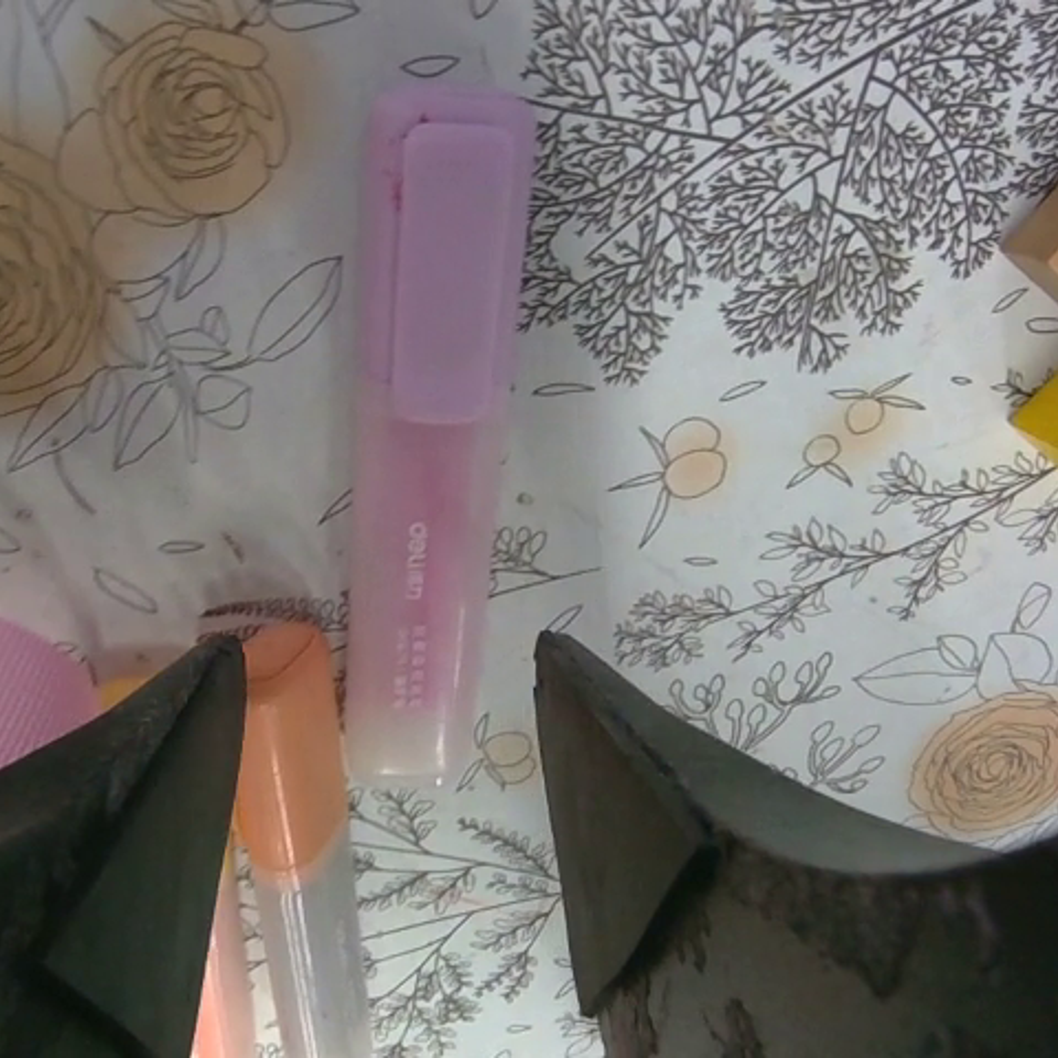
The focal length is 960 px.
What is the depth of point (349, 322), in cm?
14.9
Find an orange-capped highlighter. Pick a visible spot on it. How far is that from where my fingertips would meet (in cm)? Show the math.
Where the fingertips would meet: pixel (387, 657), depth ~ 14.9 cm
Orange-capped highlighter: pixel (289, 799), depth ~ 17.0 cm
Forward = object depth - fingertip depth = 17.0 - 14.9 = 2.1 cm
Right of the fingertips ~ -1.8 cm
Down from the fingertips ~ 2.8 cm
Distance = sqrt(forward**2 + right**2 + down**2) = sqrt(2.1**2 + (-1.8)**2 + 2.8**2) = 3.9 cm
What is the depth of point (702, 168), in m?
0.144
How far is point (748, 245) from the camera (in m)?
0.149
